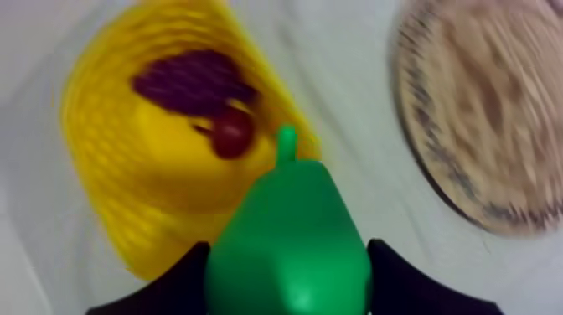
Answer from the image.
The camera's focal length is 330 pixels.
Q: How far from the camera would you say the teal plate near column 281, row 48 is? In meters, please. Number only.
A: No teal plate in this image.
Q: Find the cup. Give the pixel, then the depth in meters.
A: Not in this picture.
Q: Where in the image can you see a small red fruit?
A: column 232, row 134
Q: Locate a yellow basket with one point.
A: column 110, row 167
